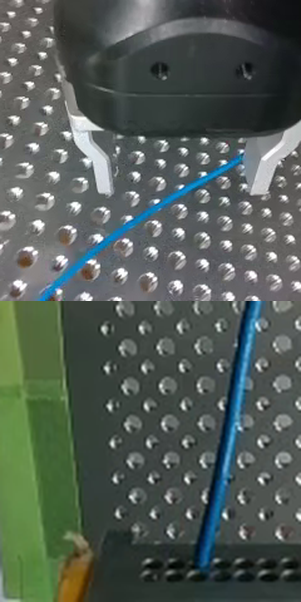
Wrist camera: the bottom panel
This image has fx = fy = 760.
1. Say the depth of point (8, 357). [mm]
413
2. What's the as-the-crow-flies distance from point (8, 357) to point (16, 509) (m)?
0.085
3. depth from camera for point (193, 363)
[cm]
39.2
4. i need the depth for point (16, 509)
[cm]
43.3
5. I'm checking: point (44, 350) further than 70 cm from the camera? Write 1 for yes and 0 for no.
0
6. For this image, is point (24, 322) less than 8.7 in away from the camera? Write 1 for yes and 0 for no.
0
